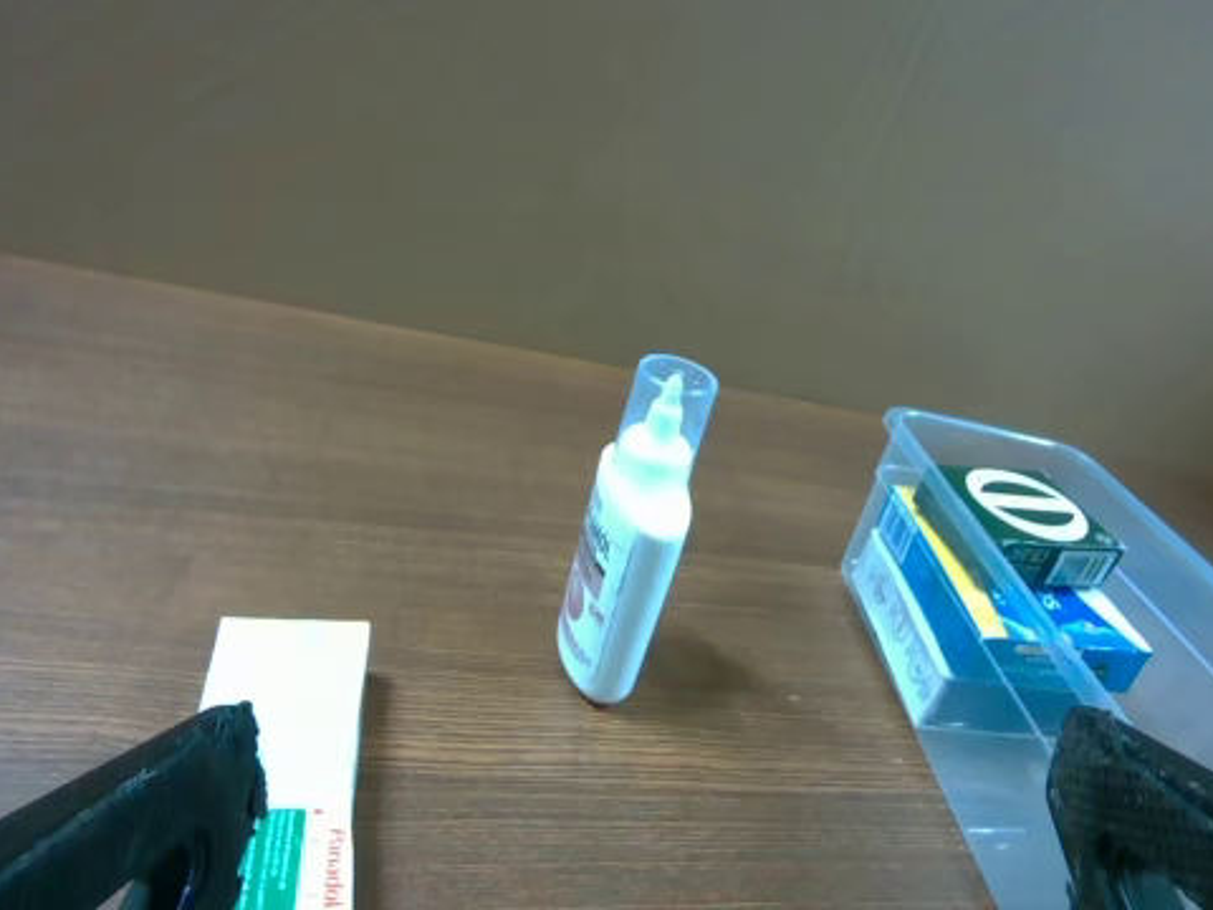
Quick check: width of the small white bottle at (x=640, y=509)?
Answer: I'd say 3.7 centimetres.
What depth would a depth sensor at the camera report for the small white bottle at (x=640, y=509)?
Answer: 28.9 centimetres or so.
